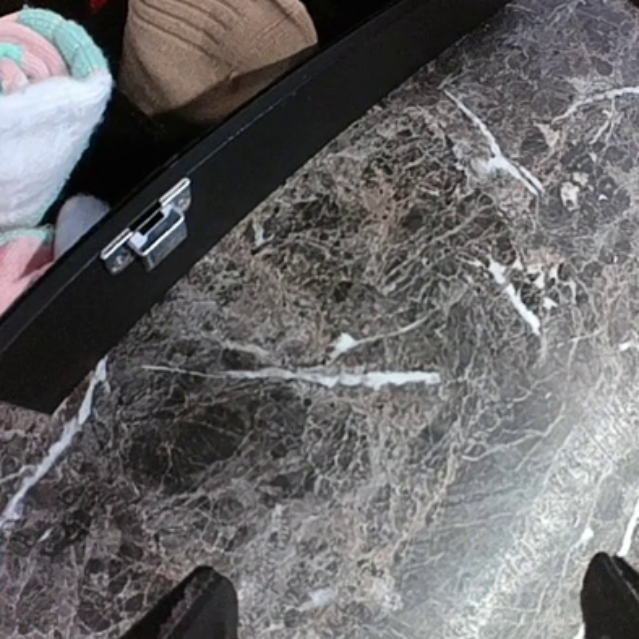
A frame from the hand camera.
camera-to-sock @ [214, 30] distance: 17 cm
Wrist camera up/down from the tool axis toward the sock @ [214, 30]: up
the sock @ [214, 30] left/right of gripper: left
